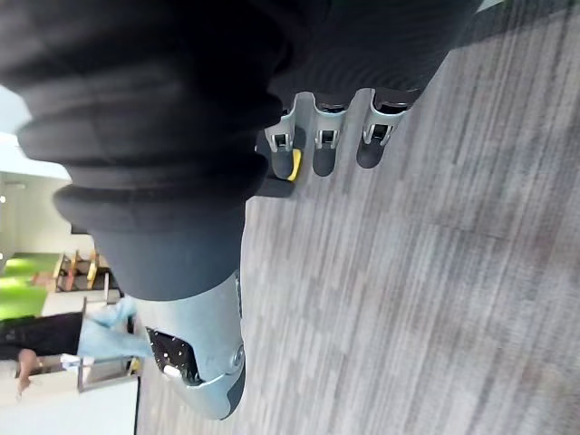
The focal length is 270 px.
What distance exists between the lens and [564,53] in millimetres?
461

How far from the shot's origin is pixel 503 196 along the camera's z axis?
533 mm

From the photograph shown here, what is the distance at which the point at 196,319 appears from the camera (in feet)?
0.21

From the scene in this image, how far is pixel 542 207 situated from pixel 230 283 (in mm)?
635

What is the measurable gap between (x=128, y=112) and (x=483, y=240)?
677 millimetres

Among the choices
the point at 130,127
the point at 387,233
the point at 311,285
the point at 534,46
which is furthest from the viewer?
the point at 311,285

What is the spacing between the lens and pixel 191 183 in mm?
50

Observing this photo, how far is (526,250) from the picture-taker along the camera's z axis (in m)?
0.50

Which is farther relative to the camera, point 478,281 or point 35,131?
point 478,281

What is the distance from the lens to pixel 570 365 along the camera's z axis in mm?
435

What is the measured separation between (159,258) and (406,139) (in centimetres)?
78.1

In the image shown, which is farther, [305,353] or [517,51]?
[305,353]

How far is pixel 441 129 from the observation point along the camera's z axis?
25.09 inches

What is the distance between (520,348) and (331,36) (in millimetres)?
669

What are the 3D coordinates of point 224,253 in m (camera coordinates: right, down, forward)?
(-0.013, 0.006, 0.062)

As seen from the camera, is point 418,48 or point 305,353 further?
point 305,353

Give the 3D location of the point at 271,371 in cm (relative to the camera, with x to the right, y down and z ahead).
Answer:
(-4.5, 61.2, 116.6)

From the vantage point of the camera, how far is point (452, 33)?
0.06 metres

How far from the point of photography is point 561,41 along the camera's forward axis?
18.23 inches

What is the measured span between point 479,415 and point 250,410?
3.451ft

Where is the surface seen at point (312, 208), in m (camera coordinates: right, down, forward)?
(0.112, -0.071, 1.014)

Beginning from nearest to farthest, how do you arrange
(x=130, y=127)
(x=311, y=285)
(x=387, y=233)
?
(x=130, y=127) < (x=387, y=233) < (x=311, y=285)
